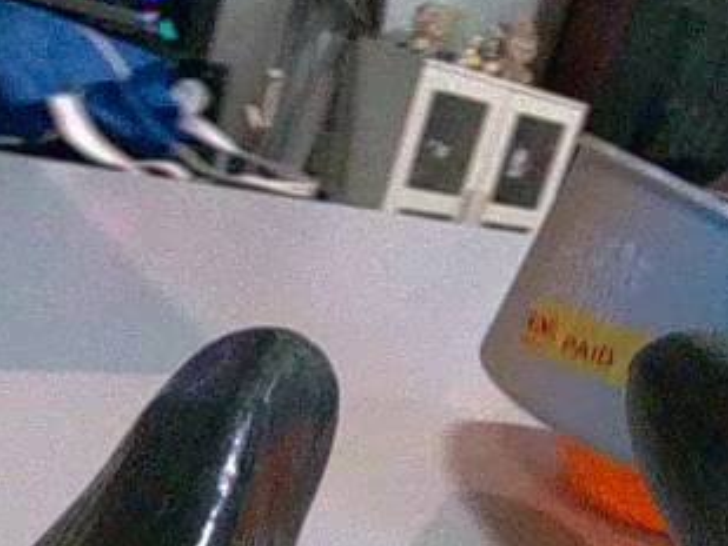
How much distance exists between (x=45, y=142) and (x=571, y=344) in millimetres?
748

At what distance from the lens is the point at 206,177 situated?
101.6 cm

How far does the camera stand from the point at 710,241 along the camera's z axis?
286 millimetres

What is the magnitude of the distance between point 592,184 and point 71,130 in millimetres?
731

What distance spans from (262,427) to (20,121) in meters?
0.919

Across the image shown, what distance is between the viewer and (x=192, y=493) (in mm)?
68

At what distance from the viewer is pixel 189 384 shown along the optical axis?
0.083 meters

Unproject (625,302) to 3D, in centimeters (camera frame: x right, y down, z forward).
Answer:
(8.2, 0.9, 29.7)

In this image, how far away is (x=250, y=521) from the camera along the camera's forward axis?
7.1 cm

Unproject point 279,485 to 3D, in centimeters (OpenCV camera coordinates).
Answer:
(-0.7, 1.8, 8.1)

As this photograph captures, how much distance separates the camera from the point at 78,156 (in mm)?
953

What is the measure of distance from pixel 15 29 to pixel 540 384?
778mm

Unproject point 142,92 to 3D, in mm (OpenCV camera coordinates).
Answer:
(-224, -183, 991)

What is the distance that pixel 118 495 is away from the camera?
0.069 m

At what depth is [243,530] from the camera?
0.225 feet

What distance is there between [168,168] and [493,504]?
2.046 ft

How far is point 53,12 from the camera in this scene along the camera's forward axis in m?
1.043
